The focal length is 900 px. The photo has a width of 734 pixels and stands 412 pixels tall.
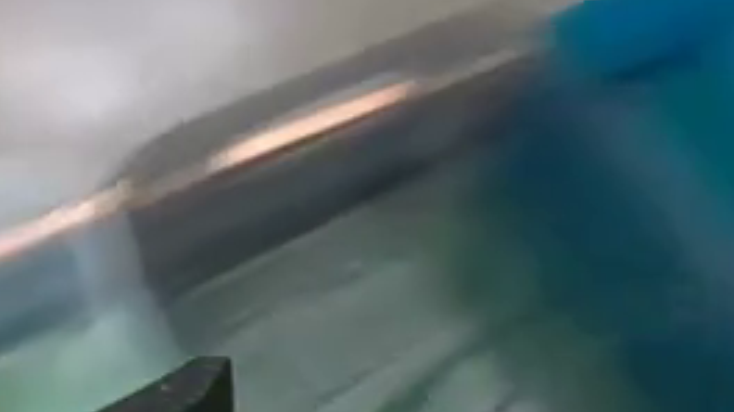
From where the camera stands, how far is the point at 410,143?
11.77 inches

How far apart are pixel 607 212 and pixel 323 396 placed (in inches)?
4.15

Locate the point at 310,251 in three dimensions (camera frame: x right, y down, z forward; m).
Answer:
(-0.019, 0.016, 0.307)

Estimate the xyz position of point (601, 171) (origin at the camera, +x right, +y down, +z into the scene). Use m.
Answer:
(0.070, -0.010, 0.266)

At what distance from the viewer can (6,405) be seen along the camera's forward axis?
0.835ft

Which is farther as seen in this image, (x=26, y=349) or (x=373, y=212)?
(x=373, y=212)

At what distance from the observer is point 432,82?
0.911 ft

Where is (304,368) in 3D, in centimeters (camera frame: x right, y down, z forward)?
(-2.0, 5.2, 28.7)

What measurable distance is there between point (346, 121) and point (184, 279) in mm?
72

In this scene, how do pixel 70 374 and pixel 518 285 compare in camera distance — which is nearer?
pixel 70 374

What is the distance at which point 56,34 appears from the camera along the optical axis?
131.6 cm

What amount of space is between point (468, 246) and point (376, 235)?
33mm

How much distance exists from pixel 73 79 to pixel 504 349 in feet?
3.610

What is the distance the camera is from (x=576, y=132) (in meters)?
0.266

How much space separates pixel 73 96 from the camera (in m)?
1.265

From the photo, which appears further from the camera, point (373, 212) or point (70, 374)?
point (373, 212)

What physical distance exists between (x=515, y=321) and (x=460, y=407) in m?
0.038

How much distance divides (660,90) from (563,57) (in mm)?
121

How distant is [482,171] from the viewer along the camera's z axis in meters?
0.323

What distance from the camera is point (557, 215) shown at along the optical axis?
29.8cm

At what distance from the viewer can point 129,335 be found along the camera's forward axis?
232 millimetres
